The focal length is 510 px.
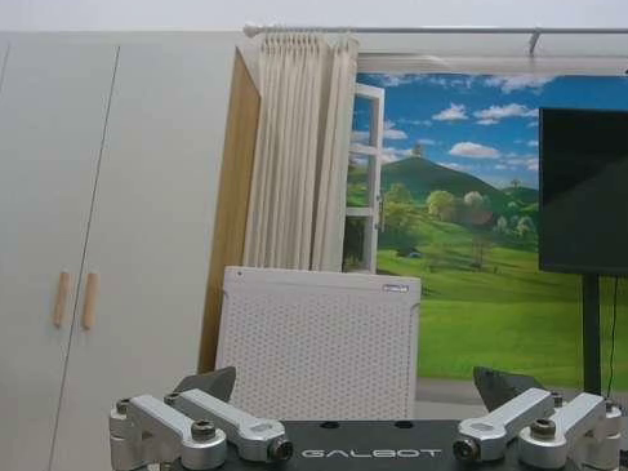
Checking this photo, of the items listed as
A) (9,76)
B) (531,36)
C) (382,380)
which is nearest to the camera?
(382,380)

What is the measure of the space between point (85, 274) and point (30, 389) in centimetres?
36.9

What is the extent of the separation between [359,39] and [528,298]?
4.096 ft

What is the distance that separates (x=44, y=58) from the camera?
1.75m

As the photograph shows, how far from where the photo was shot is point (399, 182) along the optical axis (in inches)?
79.63

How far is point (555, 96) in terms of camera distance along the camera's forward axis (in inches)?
79.53

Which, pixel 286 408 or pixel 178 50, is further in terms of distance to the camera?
pixel 178 50

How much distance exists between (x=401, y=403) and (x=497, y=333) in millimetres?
684

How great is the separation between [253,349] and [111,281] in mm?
491

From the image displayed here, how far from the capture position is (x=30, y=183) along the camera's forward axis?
64.74 inches

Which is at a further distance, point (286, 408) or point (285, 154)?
point (285, 154)

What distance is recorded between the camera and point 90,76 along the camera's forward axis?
67.34 inches

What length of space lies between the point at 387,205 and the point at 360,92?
1.658 feet

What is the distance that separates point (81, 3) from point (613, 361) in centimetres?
278.2

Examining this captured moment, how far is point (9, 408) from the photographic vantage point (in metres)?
1.48

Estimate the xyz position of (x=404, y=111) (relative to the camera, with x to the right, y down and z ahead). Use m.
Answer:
(0.372, -0.505, 2.091)

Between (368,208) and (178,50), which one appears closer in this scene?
(178,50)

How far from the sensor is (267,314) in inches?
56.04

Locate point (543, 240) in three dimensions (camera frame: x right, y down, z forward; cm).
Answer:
(75.0, 1.7, 162.8)

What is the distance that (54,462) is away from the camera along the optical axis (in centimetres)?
143.1

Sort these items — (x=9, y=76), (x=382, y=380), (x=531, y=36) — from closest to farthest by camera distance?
(x=382, y=380) < (x=9, y=76) < (x=531, y=36)

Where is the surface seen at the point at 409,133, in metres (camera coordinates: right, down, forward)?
(0.389, -0.411, 2.066)

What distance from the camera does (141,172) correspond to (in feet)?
5.28
